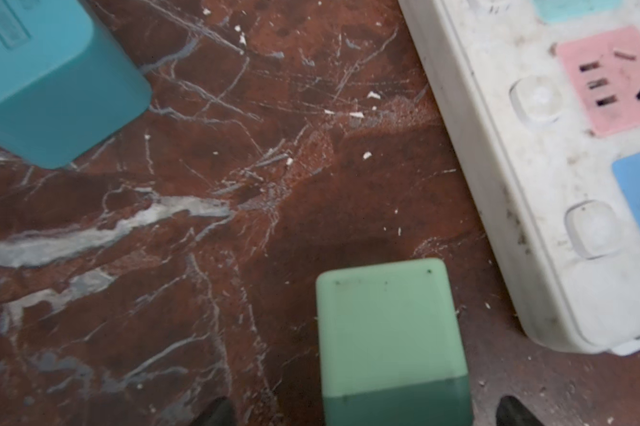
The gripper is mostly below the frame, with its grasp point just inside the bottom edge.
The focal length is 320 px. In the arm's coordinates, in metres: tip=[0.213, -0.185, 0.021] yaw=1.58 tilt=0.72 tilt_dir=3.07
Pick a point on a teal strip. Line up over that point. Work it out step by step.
Teal strip: at (10, 41)
Spot straight below the gripper: (363, 419)
Offset right in the picture ≈ -0.107 m
Offset up in the picture ≈ 0.104 m
Picture right, in the arm's axes = (cos(yaw), sin(yaw)) = (cos(1.58), sin(1.58)) = (-0.009, 1.000)
Picture up, in the arm's axes = (-sin(yaw), cos(yaw)) = (-1.000, -0.009)
Move = offset right × picture right + offset up × picture up = -0.107 × (-0.009, 1.000) + 0.104 × (-1.000, -0.009) = (-0.103, -0.108) m
Goal = tip + move = (0.213, -0.185) + (-0.103, -0.108) = (0.110, -0.293) m
Length of the move = √((-0.103)² + (-0.108)²) = 0.149 m
Lined up already (within 0.02 m)? 0.149 ≥ 0.02, so no
